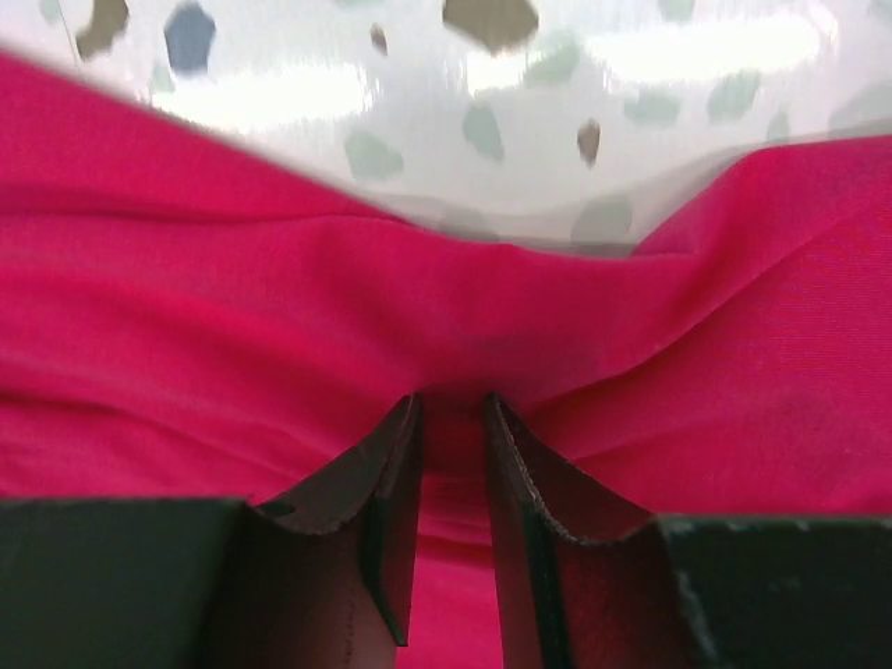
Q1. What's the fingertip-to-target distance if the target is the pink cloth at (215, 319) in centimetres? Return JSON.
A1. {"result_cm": 6.6}

